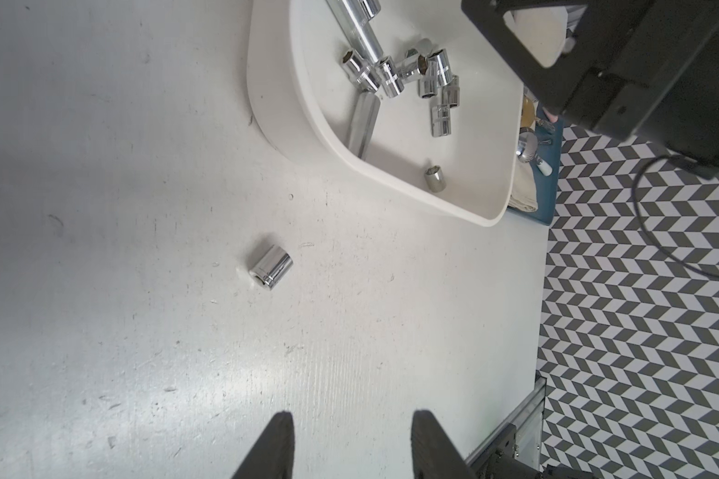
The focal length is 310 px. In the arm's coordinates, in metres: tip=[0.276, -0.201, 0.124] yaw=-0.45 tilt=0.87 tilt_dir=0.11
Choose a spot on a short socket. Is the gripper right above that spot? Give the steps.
Short socket: pixel (359, 70)
Spot straight below the gripper: (197, 330)
Error right in the picture ≈ 0.119 m
Error up in the picture ≈ 0.163 m
Picture right, in the arm's axes = (cos(yaw), sin(yaw)) = (cos(-0.45), sin(-0.45)) = (0.900, -0.435)
Picture up, in the arm's axes = (-sin(yaw), cos(yaw)) = (0.435, 0.900)
Move = error right * picture right + error up * picture up = 0.119 * (0.900, -0.435) + 0.163 * (0.435, 0.900) = (0.178, 0.095) m
Goal = tip + move = (0.276, -0.201) + (0.178, 0.095) = (0.454, -0.106) m
Length of the move = sqrt(0.178^2 + 0.095^2) = 0.202 m
Lined up (within 0.02 m)? 0.202 >= 0.02, so no
